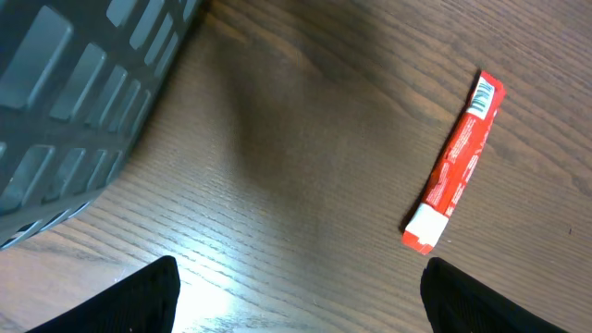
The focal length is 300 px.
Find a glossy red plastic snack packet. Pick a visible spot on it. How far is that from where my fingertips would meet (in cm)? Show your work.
Where the fingertips would meet: pixel (295, 273), depth ≈ 9.5 cm
Glossy red plastic snack packet: pixel (457, 162), depth ≈ 23.7 cm
Forward = object depth - fingertip depth = 23.7 - 9.5 = 14.2 cm
Right of the fingertips ≈ 12.7 cm
Down from the fingertips ≈ -3.7 cm
Distance = √(forward² + right² + down²) = √(14.2² + 12.7² + (-3.7)²) = 19.4 cm
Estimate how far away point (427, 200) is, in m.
0.232
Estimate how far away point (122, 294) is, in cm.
6.8
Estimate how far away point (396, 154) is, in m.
0.240
